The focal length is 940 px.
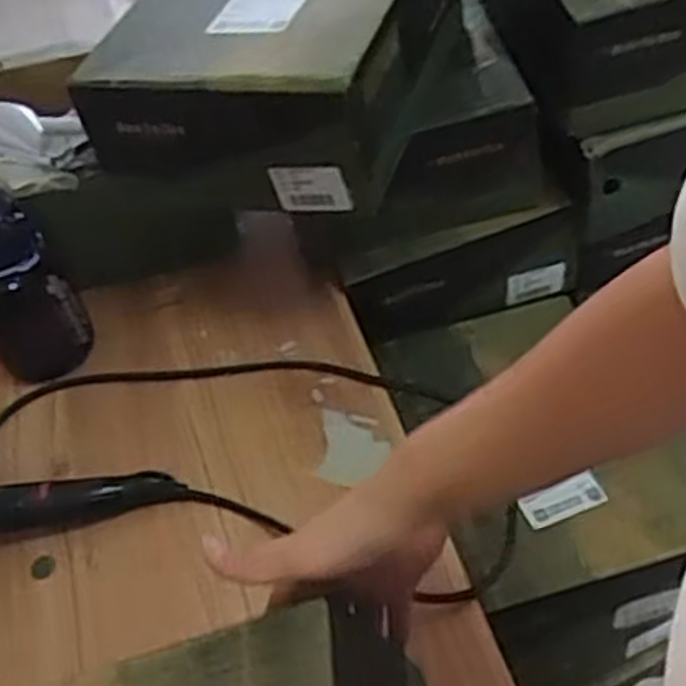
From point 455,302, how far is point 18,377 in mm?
444

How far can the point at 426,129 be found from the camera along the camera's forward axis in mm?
866

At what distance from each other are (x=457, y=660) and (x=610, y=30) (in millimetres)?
533

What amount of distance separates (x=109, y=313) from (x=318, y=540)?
0.543m

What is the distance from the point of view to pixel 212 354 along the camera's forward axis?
2.970ft

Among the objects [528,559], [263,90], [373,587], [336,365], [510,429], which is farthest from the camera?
[336,365]

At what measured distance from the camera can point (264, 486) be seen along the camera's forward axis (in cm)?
80.8

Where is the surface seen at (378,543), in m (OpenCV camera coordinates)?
(0.019, 0.104, 0.490)

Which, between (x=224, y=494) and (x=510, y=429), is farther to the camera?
(x=224, y=494)

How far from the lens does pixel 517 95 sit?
873 millimetres

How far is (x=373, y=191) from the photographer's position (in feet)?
2.586

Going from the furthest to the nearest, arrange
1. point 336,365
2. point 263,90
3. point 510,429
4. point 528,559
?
point 336,365 > point 528,559 > point 263,90 > point 510,429

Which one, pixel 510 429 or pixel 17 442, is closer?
pixel 510 429

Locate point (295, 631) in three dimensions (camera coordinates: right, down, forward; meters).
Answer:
(-0.024, 0.147, 0.483)

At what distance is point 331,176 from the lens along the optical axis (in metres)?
0.764

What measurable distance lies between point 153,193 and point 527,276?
409 mm

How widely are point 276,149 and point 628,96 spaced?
1.104ft

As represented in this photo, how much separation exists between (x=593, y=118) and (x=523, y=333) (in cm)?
24.5

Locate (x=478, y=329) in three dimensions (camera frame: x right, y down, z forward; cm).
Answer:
(14.7, -1.4, 101.3)

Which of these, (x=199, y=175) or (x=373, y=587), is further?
(x=199, y=175)

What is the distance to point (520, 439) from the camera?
0.475m

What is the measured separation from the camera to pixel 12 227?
814 millimetres

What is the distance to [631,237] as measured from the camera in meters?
1.013
